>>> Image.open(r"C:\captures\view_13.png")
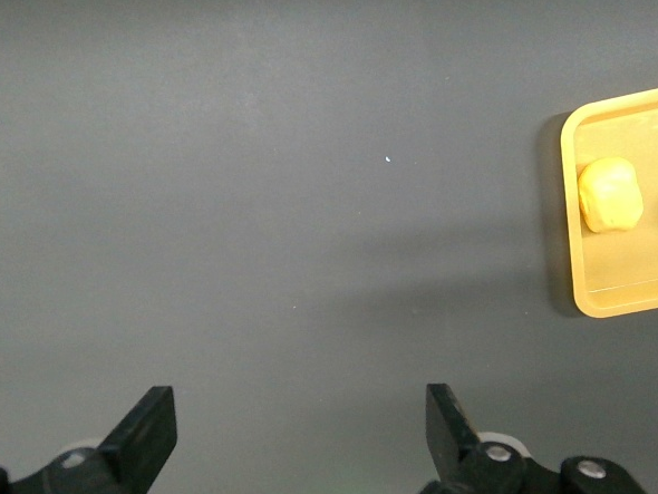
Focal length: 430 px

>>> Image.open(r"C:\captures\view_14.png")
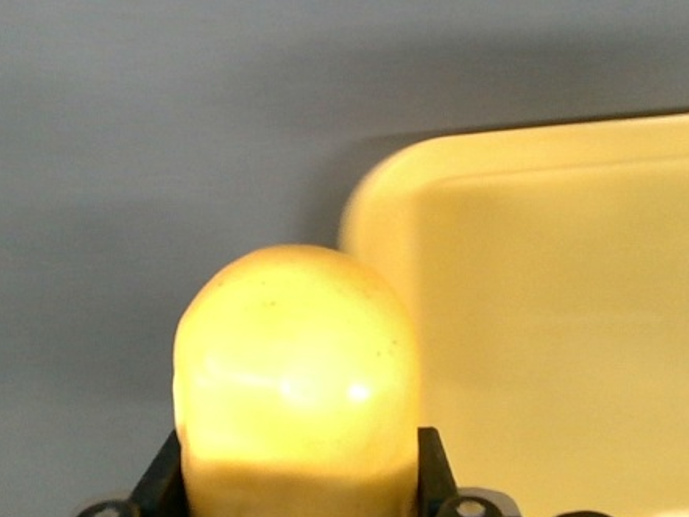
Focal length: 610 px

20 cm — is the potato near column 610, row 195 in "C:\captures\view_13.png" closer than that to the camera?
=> no
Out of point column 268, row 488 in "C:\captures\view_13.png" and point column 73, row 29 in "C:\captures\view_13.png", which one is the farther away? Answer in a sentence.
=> Point column 268, row 488 in "C:\captures\view_13.png" sits farther back.
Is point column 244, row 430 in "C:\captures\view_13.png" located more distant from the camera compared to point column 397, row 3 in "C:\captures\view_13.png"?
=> yes
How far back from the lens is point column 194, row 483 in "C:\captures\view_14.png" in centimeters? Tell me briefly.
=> About 13.2 cm.
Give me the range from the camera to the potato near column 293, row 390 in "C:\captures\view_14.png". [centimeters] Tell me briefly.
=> Roughly 11.9 cm from the viewpoint.
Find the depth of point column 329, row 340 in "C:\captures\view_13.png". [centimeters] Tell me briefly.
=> Approximately 58.5 cm.
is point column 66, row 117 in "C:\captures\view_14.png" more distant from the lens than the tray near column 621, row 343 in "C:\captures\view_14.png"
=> no
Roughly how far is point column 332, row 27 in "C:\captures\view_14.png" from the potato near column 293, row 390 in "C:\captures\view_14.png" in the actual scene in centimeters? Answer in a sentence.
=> It comes to 13.6 cm.
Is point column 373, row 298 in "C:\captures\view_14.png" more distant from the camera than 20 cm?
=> no
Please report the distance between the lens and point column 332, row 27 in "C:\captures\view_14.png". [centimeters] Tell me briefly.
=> Maybe 20.5 cm.
